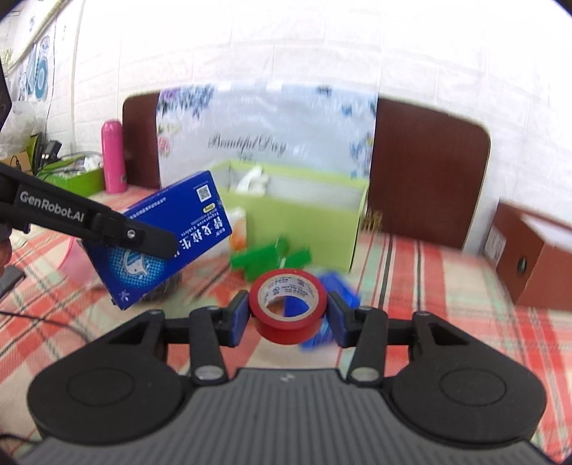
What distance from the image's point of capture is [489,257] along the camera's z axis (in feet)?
1.259

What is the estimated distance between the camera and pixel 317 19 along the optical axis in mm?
371

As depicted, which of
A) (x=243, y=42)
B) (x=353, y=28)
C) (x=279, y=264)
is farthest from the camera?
(x=243, y=42)

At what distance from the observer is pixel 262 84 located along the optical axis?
0.443 meters

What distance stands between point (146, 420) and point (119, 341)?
3.9 cm

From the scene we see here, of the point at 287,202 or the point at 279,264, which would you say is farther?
the point at 287,202

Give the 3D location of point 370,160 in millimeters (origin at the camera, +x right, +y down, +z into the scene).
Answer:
(145, -124, 432)

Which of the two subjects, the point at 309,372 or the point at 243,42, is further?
the point at 243,42

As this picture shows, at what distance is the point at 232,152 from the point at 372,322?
0.490 meters

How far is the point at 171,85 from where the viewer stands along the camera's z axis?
20.51 inches

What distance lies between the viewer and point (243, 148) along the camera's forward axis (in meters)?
0.502

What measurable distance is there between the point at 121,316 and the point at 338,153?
0.412 metres

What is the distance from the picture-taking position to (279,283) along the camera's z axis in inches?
5.43

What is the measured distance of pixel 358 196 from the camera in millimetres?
454

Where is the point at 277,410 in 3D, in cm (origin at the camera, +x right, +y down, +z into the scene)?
(-0.2, 3.6, 4.5)

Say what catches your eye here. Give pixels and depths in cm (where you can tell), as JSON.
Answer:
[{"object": "red tape roll", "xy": [288, 304]}, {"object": "pink bottle", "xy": [113, 161], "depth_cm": 56.8}]

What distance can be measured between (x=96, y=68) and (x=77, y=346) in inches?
33.68

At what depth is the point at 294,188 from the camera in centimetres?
49.0
